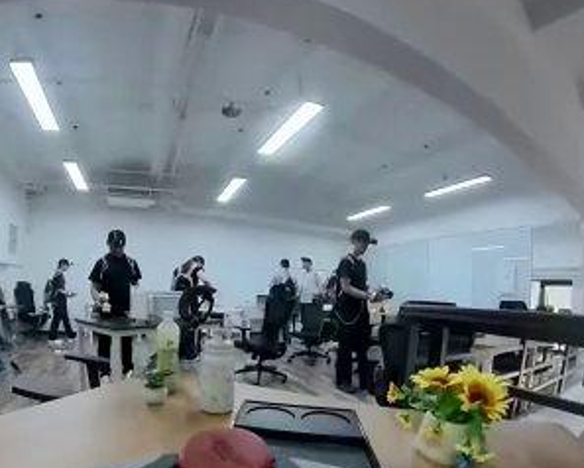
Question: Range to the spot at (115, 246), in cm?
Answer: Its depth is about 250.6 centimeters.

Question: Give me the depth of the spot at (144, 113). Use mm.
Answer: About 3737 millimeters from the camera.

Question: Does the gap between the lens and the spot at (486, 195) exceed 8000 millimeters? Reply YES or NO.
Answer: NO

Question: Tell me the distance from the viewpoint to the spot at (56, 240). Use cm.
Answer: The depth is 474.5 centimeters.

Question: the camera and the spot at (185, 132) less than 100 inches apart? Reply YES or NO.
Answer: NO

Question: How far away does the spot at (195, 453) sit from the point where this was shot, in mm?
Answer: The depth is 73 millimeters.

